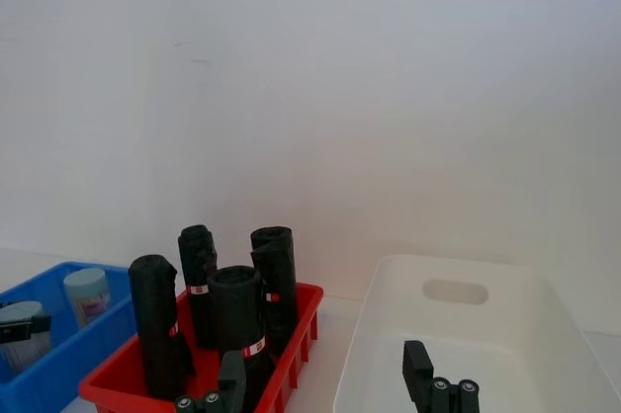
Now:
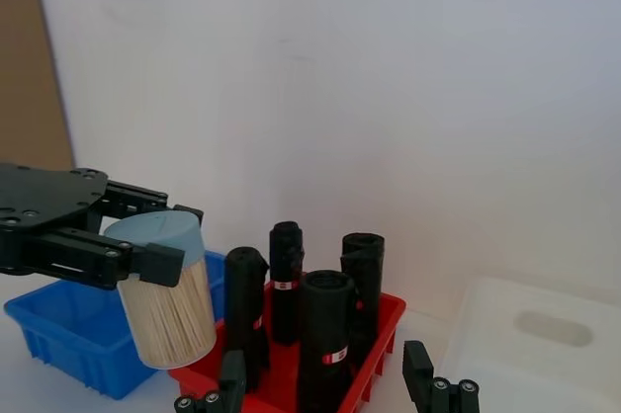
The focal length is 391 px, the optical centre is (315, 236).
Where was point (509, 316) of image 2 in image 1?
[416, 287]
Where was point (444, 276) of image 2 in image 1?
[358, 259]
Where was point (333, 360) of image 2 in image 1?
[251, 352]
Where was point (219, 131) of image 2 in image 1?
[117, 144]
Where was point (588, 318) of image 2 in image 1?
[480, 277]
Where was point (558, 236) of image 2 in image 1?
[449, 209]
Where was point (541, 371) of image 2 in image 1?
[450, 332]
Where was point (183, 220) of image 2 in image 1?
moved
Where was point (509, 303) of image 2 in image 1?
[414, 275]
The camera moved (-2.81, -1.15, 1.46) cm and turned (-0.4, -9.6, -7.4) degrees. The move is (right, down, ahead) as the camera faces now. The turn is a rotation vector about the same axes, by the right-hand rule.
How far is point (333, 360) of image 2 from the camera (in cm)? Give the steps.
In image 1: (251, 352)
Lens distortion: small
With the camera's turn undone = (251, 352) rotated by (0.4, 9.6, 7.4) degrees = (303, 342)
Shift in x = 303 - 333 = -30 px
Pixels from centre = 303 - 315 = -12 px
Depth = (focal length · move right - pixels from centre · move ahead) / shift = (391 · (-2.81) - (-12) · 1.46) / (-30) = (-1098.71 - (-17.52)) / (-30) = -1081.19 / (-30) = 36.0 cm
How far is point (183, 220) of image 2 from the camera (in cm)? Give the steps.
In image 1: it moved, so can't triangulate
Estimated depth ≈ 21.0 cm
